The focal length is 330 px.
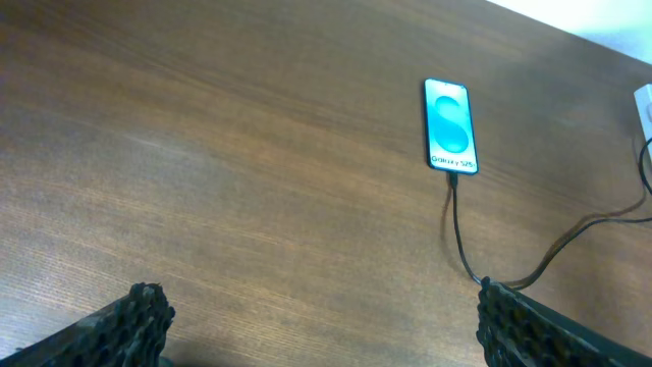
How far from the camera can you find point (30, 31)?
0.402 meters

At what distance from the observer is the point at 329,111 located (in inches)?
18.07

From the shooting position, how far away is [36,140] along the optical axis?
355 mm

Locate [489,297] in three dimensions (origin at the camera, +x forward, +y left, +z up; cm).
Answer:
(9.3, -4.6, -3.2)

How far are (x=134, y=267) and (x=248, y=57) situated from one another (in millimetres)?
304

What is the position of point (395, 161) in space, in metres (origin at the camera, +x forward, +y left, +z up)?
(0.453, -0.094, 0.031)

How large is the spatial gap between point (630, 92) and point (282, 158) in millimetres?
705

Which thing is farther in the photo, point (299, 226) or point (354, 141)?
point (354, 141)

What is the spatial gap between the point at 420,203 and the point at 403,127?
11.5 cm

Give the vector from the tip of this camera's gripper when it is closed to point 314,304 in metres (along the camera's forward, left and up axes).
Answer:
(0.261, 0.013, -0.096)

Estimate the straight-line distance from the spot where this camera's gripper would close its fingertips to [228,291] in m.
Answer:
0.277

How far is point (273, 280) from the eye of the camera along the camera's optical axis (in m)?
0.356

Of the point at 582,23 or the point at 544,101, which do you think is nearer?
the point at 544,101

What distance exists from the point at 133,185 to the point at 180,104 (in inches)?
4.56

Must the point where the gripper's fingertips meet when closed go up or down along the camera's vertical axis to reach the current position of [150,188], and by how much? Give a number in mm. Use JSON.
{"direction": "up", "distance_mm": 30}

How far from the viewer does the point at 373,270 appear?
0.386m

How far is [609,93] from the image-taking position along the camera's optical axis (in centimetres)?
62.7

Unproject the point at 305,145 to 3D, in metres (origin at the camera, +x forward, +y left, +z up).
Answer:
(0.429, 0.028, 0.050)

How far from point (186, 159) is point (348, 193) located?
198 mm

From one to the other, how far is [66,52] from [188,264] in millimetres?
308

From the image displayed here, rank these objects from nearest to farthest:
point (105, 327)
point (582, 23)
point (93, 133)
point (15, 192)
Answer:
point (105, 327), point (15, 192), point (93, 133), point (582, 23)

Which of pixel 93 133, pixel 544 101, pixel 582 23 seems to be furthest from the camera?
pixel 582 23

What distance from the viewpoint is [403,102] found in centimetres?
49.8

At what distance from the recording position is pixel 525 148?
1.705 feet

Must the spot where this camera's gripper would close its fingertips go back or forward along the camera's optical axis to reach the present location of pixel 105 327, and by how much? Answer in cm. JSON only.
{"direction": "back", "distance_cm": 2.5}

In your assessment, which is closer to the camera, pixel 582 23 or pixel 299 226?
pixel 299 226

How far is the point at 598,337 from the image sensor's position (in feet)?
0.205
